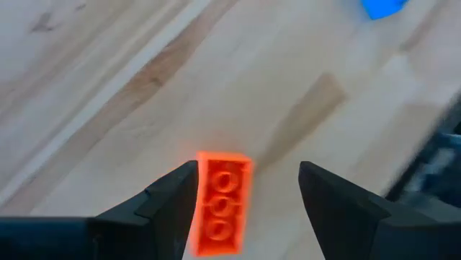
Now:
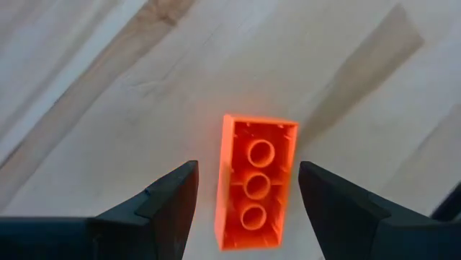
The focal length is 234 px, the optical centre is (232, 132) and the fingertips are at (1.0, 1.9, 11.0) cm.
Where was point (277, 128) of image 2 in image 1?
[236, 163]
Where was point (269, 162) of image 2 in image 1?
[231, 188]
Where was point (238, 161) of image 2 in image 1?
[208, 188]
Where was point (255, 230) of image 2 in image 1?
[222, 241]
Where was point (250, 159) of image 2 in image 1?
[216, 187]
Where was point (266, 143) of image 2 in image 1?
[229, 174]
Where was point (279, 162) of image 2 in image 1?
[239, 188]
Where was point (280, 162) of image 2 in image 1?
[239, 188]
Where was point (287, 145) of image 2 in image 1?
[244, 176]
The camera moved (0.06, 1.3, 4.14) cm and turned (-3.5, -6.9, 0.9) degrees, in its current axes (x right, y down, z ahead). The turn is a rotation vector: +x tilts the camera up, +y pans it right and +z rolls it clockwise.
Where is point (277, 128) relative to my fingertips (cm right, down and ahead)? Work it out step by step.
Match in image 1: (236, 163)
Lens distortion: small
Corrected for the turn = (236, 163) rotated by (3.5, 6.9, -0.9) degrees = (265, 148)
Disparity in y = 148 - 128 = 20 px
Pixels from centre = 148 - 132 = 16 px
Depth = (focal length * move down - pixels from centre * move ahead) / disparity = (234 * 1.3 - 16 * 4.14) / 20 = (304.2 - 66.24) / 20 = 237.96 / 20 = 11.9 cm
Right of the camera = (x - centre x) * depth / focal length = (277 - 232) * 11.9 / 234 = 2.3 cm
Down from the camera = (y - centre y) * depth / focal length = (128 - 132) * 11.9 / 234 = -0.2 cm
From the fingertips = (right, down, depth) - fingertips = (2.3, -0.2, 11.9) - (1.0, 1.9, 11.0) = (1.3, -2.1, 0.9) cm
Between the fingers? no
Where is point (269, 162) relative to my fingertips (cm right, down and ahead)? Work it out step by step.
Match in image 1: (231, 188)
Lens distortion: small, but the shift is too small to rely on once the turn is undone
Estimated depth ≈ 11.0 cm
Right of the camera = (x - centre x) * depth / focal length = (269 - 232) * 11.0 / 234 = 1.7 cm
Down from the camera = (y - centre y) * depth / focal length = (162 - 132) * 11.0 / 234 = 1.4 cm
From the fingertips = (right, down, depth) - fingertips = (1.7, 1.4, 11.0) - (1.0, 1.9, 11.0) = (0.7, -0.5, 0.0) cm
Between the fingers? yes
